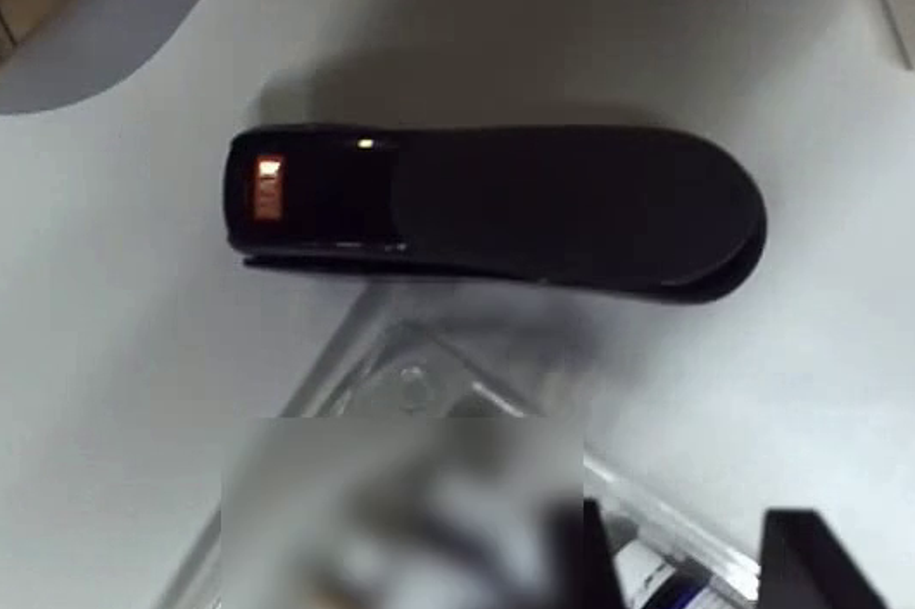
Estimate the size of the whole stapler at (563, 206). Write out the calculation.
Physical size ~ 12.9 cm
Endpoints: (223, 178), (765, 224)
Apparent size = sqrt((765 - 223)**2 + (224 - 178)**2) = 544 px
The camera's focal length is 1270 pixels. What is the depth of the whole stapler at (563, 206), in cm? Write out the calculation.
Depth = focal length * physical size / apparent size = 1270 * 12.9 / 544 = 30.1 cm
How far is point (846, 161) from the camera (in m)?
0.329
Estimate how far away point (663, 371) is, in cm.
33.8
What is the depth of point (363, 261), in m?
0.309
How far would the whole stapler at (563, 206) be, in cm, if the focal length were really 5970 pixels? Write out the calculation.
Depth = focal length * physical size / apparent size = 5970 * 12.9 / 544 = 141.6 cm
